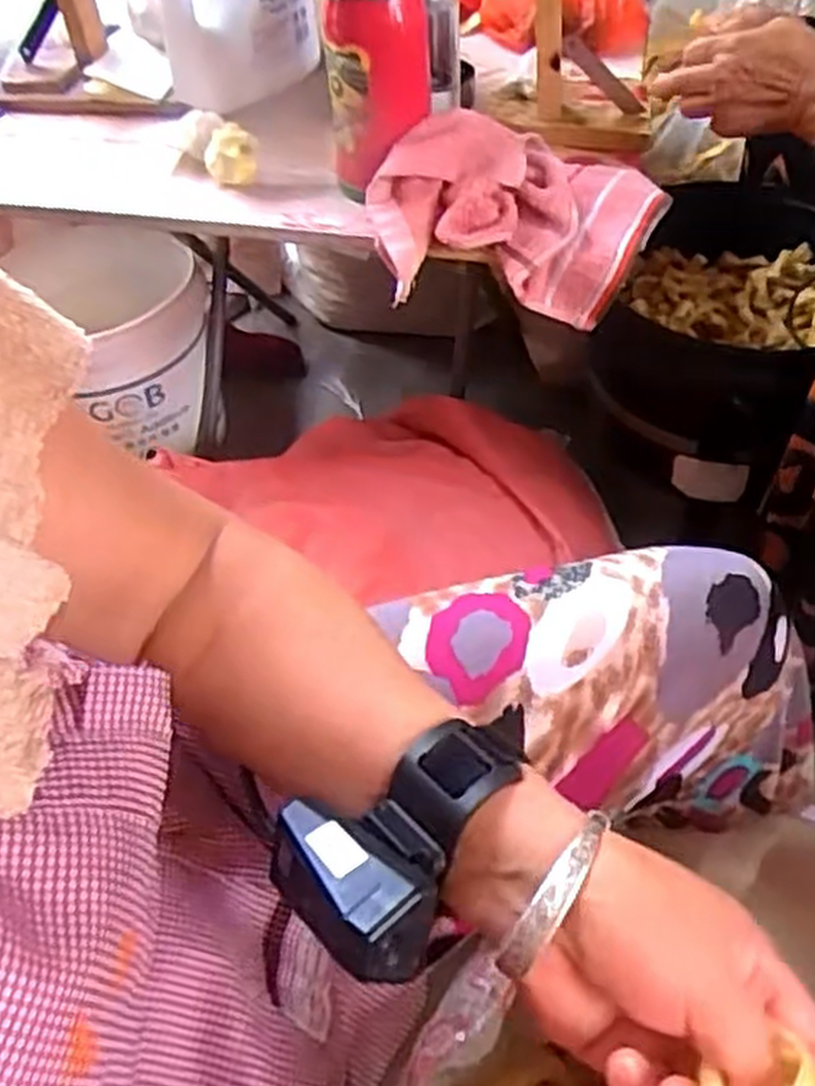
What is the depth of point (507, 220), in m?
0.70
